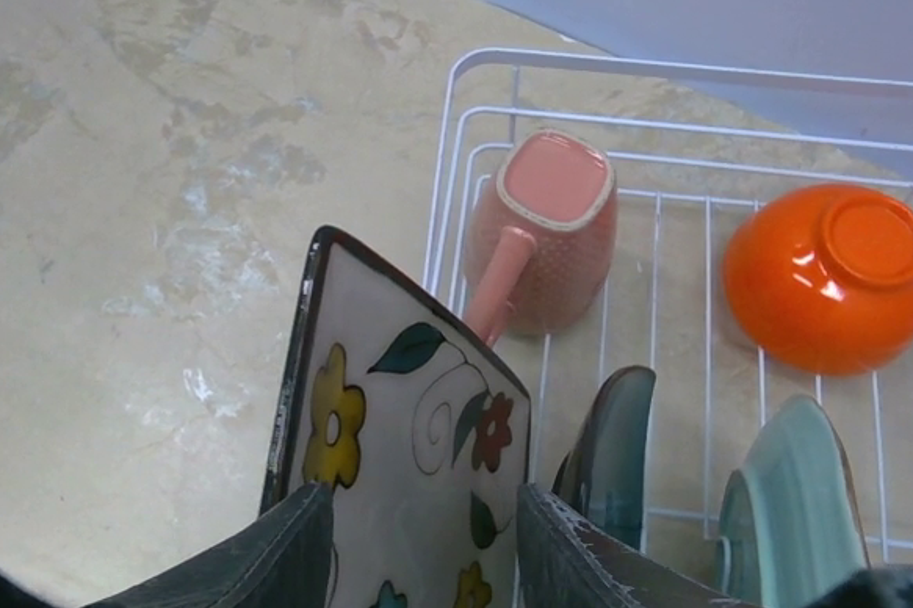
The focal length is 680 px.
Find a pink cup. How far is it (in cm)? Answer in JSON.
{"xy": [545, 215], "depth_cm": 30.1}
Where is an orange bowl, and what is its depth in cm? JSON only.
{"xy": [832, 257], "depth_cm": 33.4}
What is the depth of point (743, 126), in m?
0.460
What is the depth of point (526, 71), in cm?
48.5
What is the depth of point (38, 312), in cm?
44.0
